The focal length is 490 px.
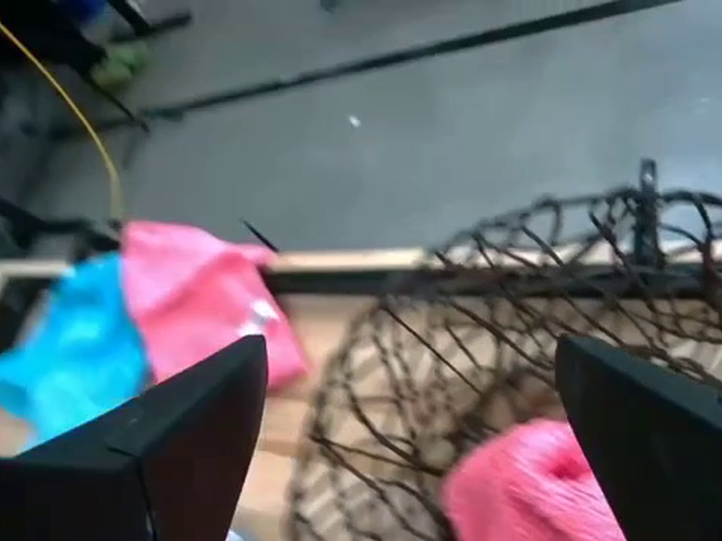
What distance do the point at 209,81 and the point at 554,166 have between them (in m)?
1.824

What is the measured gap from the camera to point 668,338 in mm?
300

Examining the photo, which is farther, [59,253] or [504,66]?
[59,253]

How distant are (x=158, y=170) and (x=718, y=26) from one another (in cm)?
222.6

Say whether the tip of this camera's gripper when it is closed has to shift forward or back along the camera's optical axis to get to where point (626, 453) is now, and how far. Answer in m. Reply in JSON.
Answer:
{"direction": "back", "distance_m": 0.027}

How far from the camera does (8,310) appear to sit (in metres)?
0.668

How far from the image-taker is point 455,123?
165.6 centimetres

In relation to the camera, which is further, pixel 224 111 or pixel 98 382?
pixel 224 111

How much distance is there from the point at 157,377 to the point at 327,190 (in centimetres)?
137.5

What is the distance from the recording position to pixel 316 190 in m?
1.810

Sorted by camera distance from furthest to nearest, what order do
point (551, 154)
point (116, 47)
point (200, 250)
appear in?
point (116, 47), point (551, 154), point (200, 250)

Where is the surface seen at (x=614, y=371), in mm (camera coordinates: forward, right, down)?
(84, 44, 18)

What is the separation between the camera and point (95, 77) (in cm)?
298.4

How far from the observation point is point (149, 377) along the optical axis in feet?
1.661

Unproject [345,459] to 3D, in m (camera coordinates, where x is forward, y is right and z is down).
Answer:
(0.373, -0.012, 0.144)

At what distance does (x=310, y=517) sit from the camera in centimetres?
36.7

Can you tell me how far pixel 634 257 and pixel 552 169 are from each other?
48.16 inches

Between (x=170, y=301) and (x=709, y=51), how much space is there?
161.6 cm

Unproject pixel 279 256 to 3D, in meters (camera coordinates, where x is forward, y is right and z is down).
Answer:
(0.488, -0.081, -0.014)

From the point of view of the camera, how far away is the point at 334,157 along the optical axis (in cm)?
184.3

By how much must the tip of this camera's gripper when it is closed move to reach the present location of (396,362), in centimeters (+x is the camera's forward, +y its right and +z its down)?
(28.0, 1.5, 5.5)

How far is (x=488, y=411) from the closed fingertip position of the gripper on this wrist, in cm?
25.3

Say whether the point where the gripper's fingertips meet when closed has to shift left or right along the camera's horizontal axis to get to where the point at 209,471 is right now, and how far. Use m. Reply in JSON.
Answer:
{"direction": "left", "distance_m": 0.037}

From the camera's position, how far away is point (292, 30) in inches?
92.50

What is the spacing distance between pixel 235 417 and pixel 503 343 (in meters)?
0.290

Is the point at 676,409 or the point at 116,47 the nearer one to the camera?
the point at 676,409

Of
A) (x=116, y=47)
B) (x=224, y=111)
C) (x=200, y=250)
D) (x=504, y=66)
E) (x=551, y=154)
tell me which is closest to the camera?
(x=200, y=250)
